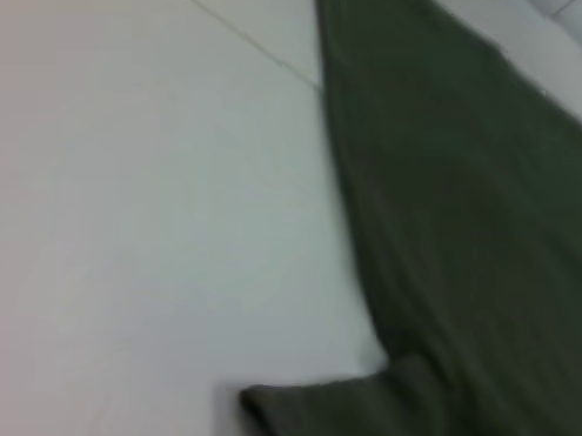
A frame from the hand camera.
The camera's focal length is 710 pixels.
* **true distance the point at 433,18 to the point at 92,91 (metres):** 0.41
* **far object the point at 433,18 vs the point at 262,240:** point at 433,18
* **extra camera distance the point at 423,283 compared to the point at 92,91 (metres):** 0.07
